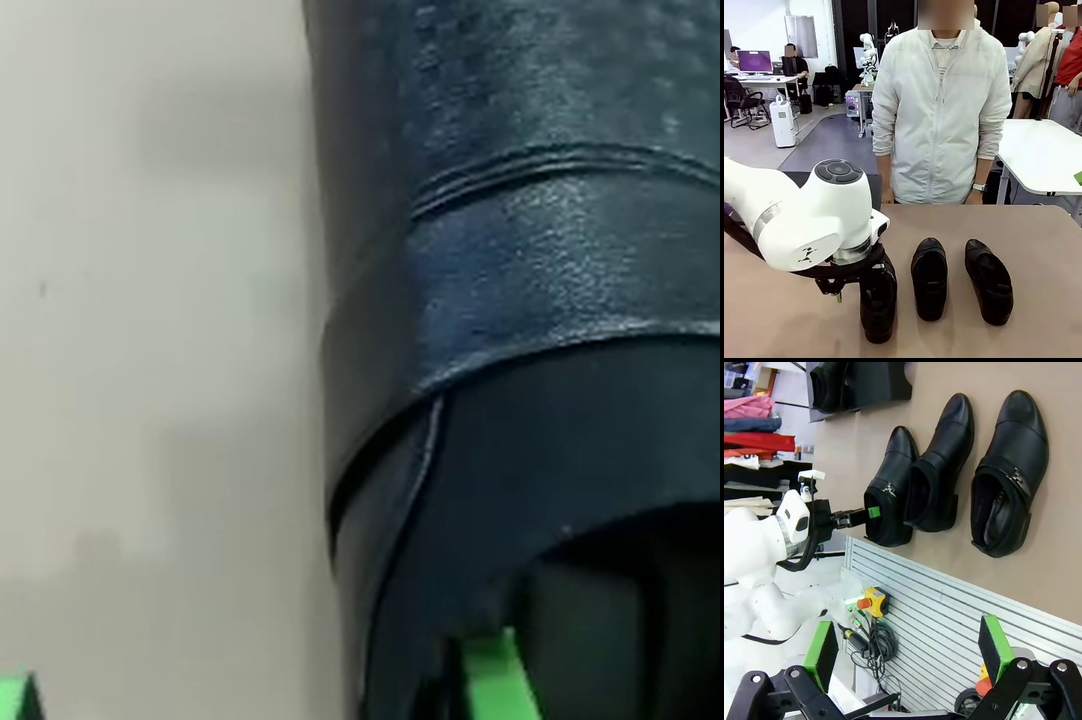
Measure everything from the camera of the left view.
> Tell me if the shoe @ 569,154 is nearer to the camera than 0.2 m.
yes
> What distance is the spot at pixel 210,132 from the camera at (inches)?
Around 7.7 in.
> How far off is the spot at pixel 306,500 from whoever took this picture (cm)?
Maybe 20.7 cm.
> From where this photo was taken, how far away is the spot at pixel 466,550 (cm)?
It's about 11.7 cm away.
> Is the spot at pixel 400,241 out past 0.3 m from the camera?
no
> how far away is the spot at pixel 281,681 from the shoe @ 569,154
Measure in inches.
I get 4.9 in.
